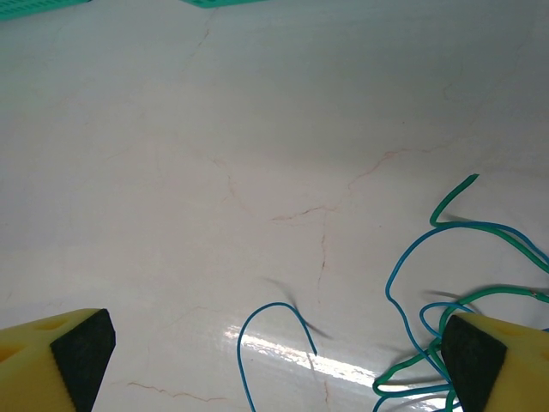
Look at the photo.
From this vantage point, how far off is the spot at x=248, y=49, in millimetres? About 234 mm from the camera.
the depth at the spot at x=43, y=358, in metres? Approximately 0.068 m.
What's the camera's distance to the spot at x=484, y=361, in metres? I'd say 0.077 m.
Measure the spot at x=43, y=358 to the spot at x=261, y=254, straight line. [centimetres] Straight line: 16.3 cm.
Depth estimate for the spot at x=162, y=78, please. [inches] About 10.5 in.
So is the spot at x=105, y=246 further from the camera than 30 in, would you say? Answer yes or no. no
